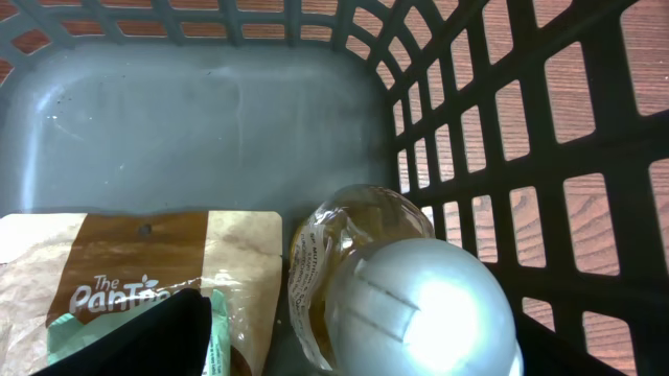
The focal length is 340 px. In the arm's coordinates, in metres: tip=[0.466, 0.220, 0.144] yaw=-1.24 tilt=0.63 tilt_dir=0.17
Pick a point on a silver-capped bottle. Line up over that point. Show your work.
Silver-capped bottle: pixel (397, 282)
Going straight down, the gripper lands at: (332, 308)
Offset right in the image ≈ 0.007 m
Offset up in the image ≈ 0.011 m
Image right, in the arm's axes = (cos(yaw), sin(yaw)) = (cos(-1.24), sin(-1.24)) = (0.325, -0.946)
Image up, in the arm's axes = (-sin(yaw), cos(yaw)) = (0.946, 0.325)
Move = offset right · image right + offset up · image up = 0.007 · (0.325, -0.946) + 0.011 · (0.946, 0.325) = (0.013, -0.003) m
Goal = tip + move = (0.466, 0.220) + (0.013, -0.003) = (0.479, 0.217) m
Distance to move = √(0.013² + (-0.003)²) = 0.013 m
Lined up before moving (within 0.02 m)? 0.013 < 0.02, so yes
